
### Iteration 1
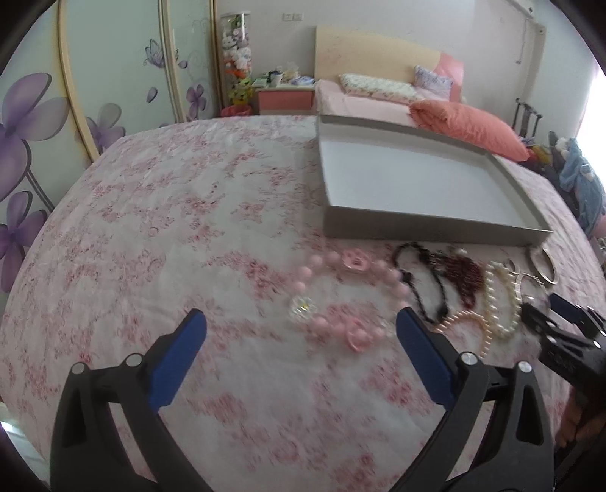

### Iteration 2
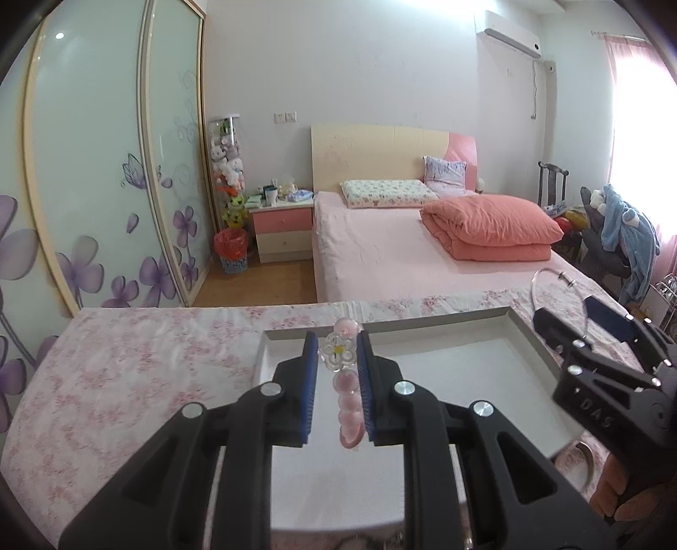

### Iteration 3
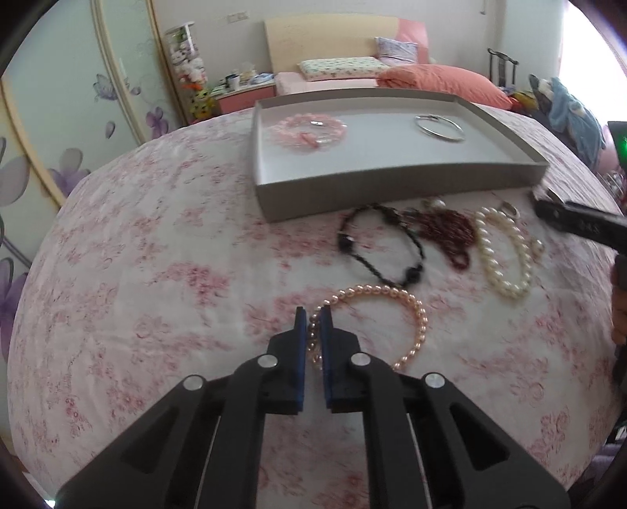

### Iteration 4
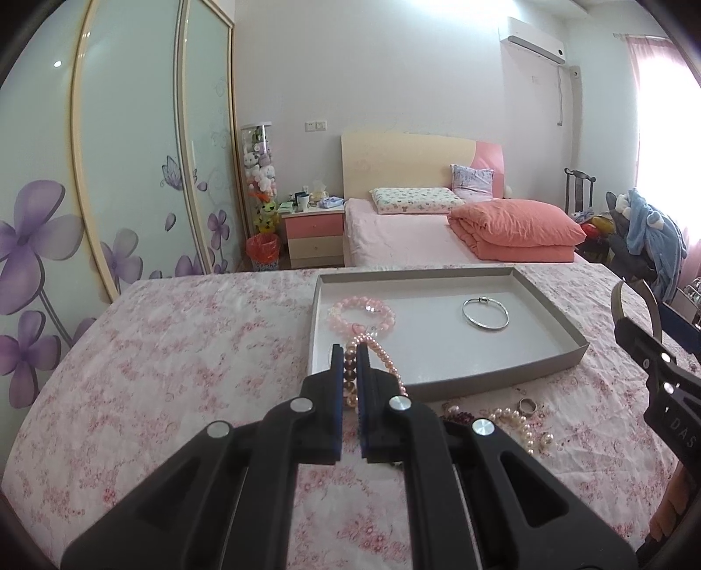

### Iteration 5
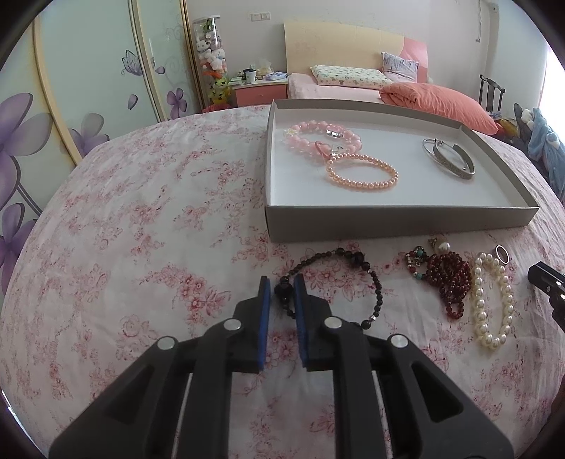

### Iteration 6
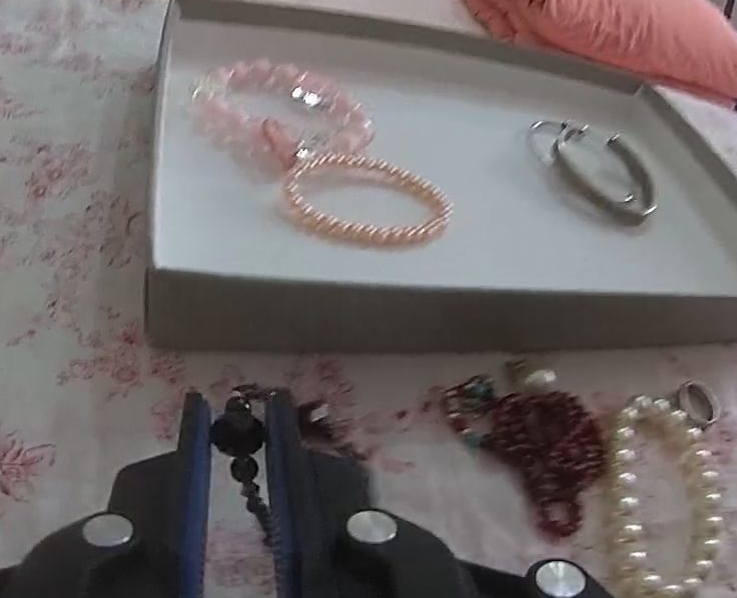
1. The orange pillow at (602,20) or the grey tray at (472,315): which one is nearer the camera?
grey tray
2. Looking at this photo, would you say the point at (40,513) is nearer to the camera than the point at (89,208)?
Yes.
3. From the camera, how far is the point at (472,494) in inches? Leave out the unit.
7.0
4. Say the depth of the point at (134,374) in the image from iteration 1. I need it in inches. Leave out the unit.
2.1
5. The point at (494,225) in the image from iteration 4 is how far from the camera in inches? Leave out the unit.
43.3
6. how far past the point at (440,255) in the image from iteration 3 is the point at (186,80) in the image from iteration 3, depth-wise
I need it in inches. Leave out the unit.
47.6
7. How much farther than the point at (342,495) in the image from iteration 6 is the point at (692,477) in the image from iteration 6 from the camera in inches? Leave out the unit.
4.5
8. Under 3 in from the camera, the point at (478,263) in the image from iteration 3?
No.
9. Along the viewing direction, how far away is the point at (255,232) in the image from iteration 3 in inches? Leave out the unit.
6.7
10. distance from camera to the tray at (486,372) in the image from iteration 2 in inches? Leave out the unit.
9.9
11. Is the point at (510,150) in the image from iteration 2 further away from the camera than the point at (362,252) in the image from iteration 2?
Yes.
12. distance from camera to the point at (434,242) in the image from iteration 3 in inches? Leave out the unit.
6.0
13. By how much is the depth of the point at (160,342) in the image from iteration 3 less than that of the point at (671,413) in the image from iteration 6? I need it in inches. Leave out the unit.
3.6
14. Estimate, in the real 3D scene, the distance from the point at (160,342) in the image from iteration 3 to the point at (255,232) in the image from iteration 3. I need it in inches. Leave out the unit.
4.0
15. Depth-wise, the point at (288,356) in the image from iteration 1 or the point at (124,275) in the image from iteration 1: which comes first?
point at (288,356) in the image from iteration 1
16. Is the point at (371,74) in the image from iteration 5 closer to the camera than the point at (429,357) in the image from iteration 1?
No.
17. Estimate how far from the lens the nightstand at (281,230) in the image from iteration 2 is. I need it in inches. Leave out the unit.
73.9
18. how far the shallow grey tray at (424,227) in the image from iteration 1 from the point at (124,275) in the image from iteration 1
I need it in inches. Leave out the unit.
10.5
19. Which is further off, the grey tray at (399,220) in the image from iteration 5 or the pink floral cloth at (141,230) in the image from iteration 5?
pink floral cloth
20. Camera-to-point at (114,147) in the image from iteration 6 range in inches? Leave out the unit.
9.5
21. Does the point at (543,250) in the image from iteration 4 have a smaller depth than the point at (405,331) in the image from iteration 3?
No.
